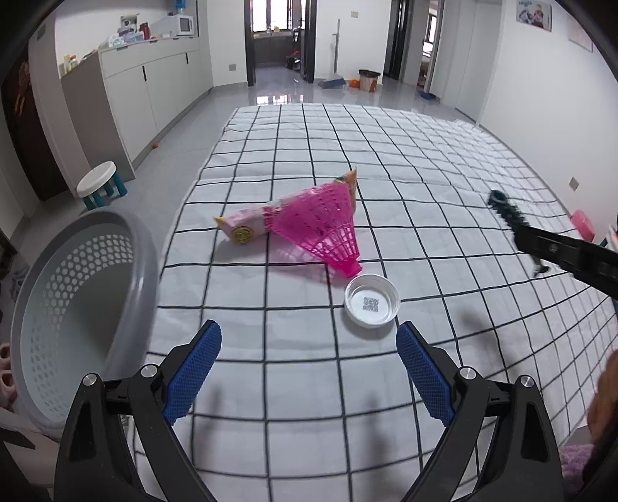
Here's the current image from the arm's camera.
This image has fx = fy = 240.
Estimate how far from the lens the surface at (292, 124) is. (in centimetres) A rough figure will do. Tell me briefly.
Approximately 37 centimeters.

Need the farther of the surface at (506, 233) and the surface at (480, 182) from the camera. Tell me briefly.
The surface at (480, 182) is further away.

Looking at this photo, what's the depth of the surface at (347, 89)? (in centimetres) A rough figure will do. Tell me briefly.
About 231 centimeters.

